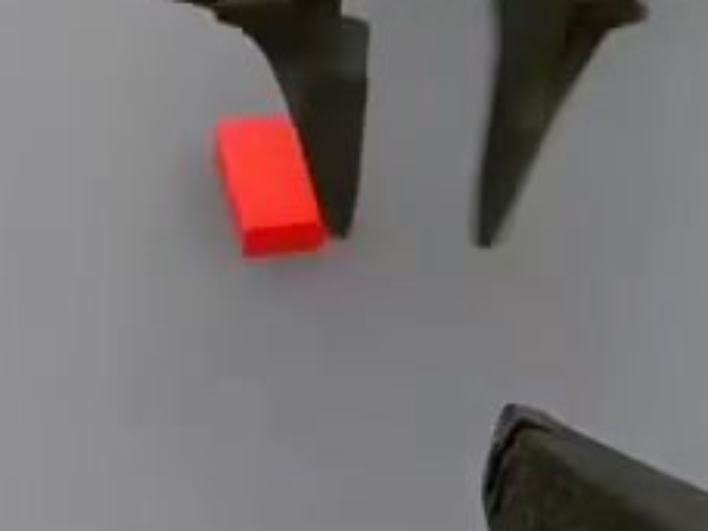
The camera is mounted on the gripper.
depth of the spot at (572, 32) 296 millimeters
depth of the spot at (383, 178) 412 millimeters
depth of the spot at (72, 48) 447 millimeters
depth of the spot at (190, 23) 468 millimeters
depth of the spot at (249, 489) 311 millimeters
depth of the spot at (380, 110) 440 millimeters
